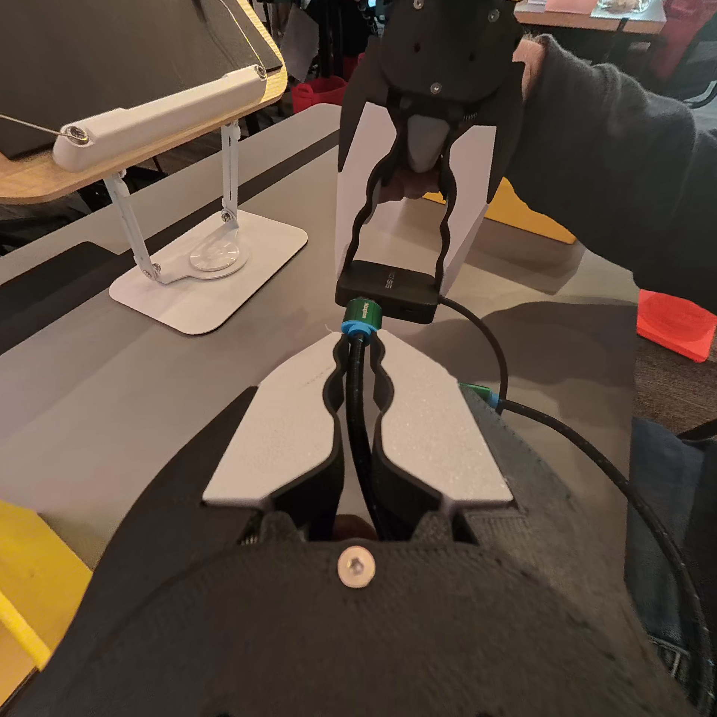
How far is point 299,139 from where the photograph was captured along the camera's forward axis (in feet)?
2.145

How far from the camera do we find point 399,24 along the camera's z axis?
0.165 meters

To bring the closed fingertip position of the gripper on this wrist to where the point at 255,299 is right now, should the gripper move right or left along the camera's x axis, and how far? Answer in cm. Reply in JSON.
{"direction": "left", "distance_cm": 12.4}

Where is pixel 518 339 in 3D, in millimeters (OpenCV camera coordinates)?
(174, -21, 327)

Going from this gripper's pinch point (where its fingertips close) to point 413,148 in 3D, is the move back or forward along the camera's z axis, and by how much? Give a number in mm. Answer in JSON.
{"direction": "forward", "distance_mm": 63}

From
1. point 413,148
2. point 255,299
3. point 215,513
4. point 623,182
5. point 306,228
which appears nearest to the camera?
point 215,513

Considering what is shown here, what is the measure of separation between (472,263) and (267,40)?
34.6 cm

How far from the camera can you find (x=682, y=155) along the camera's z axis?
0.710ft

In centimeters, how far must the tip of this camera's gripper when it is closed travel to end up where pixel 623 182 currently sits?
25.5

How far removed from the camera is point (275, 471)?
6.8 centimetres

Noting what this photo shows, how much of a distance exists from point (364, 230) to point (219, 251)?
206 millimetres

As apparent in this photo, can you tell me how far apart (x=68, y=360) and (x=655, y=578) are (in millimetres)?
550

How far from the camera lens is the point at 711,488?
255 mm

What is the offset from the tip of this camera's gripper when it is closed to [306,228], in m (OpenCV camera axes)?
(-0.079, -0.185, 0.310)

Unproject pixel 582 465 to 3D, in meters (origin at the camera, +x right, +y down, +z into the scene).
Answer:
(0.185, 0.089, 0.249)

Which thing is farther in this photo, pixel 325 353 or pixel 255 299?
pixel 255 299

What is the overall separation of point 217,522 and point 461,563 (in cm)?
4.5

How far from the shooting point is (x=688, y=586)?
0.202 metres

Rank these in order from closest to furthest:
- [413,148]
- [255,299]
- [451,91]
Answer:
[451,91] → [413,148] → [255,299]

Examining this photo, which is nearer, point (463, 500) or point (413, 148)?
point (463, 500)

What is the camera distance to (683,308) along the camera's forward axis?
3.705 feet

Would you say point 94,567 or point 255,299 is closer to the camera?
point 94,567

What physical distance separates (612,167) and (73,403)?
49.8cm

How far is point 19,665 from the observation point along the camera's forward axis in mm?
177

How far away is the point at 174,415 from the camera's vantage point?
27.5cm

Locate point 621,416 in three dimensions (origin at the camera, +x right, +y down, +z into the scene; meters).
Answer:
(0.240, 0.053, 0.275)

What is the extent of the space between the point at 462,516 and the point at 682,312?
1621mm
